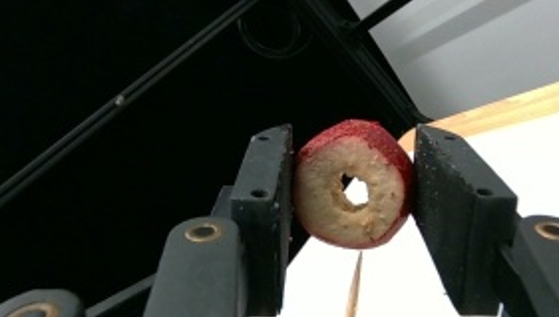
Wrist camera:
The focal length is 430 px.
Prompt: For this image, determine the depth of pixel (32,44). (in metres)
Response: About 1.269 metres

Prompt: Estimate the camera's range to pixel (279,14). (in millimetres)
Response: About 1670 millimetres

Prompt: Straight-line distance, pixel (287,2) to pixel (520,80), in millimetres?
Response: About 952 millimetres

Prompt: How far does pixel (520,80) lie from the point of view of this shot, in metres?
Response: About 1.590 metres

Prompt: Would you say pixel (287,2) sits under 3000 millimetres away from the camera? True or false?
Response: True

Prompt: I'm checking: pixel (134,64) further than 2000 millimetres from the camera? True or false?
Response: False

